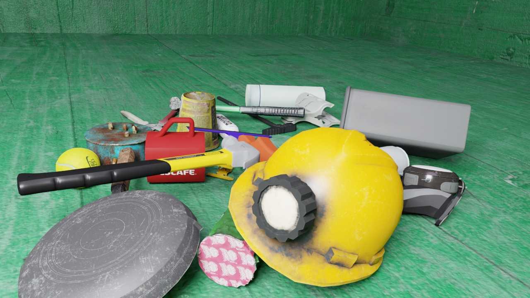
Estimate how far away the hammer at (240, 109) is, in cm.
93.4
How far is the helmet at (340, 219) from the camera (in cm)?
47.8
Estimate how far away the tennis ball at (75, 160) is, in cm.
61.8
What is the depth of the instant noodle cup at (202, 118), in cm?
80.4
